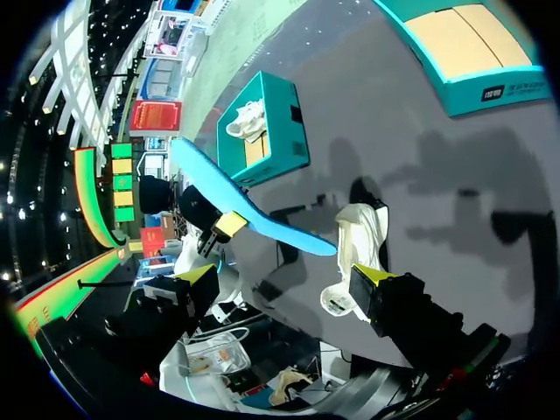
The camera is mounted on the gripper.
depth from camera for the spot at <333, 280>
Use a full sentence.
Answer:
Seen from the camera, the spot at <333, 280> lies at a depth of 48 cm.
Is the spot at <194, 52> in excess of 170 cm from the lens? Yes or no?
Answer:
Yes.
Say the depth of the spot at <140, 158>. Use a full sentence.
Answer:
From where the picture was taken, the spot at <140, 158> is about 565 cm away.
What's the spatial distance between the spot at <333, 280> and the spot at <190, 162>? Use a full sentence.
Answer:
A straight line from the spot at <333, 280> to the spot at <190, 162> would be 47 cm long.
